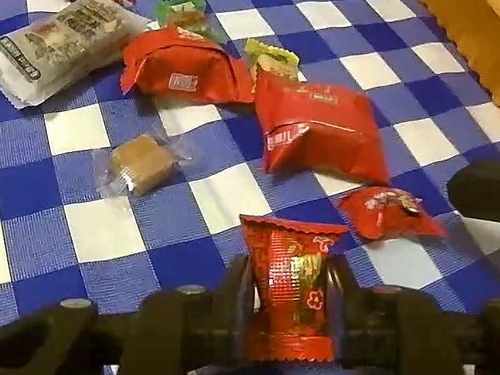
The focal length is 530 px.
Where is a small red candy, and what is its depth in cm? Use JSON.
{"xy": [378, 212], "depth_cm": 20.8}
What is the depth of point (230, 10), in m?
0.312
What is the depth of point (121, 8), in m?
0.268
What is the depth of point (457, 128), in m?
0.280
